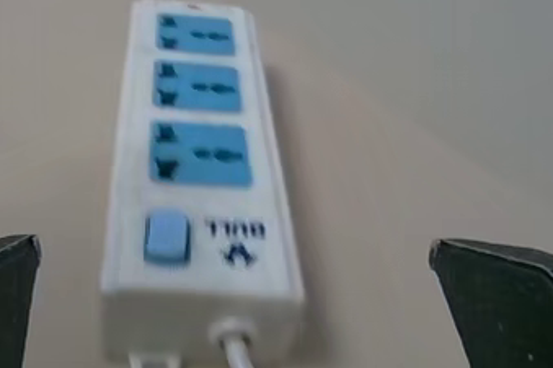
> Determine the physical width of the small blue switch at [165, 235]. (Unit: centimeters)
1.2 cm
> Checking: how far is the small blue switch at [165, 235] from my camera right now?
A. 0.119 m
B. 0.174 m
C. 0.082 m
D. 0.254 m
B
